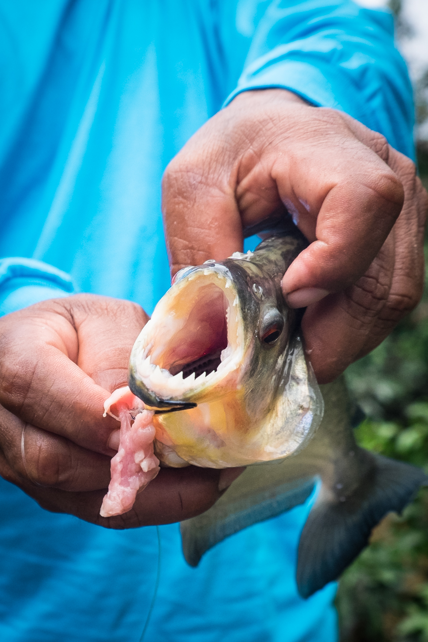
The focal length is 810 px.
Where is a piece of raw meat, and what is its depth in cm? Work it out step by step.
Location: (130, 453)
Edges: (125, 512), (129, 389)
Apparent size = sqrt((129 - 125)^2 + (512 - 389)^2) = 123 px
Actual size ≈ 4.8 cm
Distance from the camera = focal length * actual size / apparent size = 810 * 4.8 / 123 = 31.6 cm
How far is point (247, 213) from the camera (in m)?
0.39
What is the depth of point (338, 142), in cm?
34.5
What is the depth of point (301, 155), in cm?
34.3
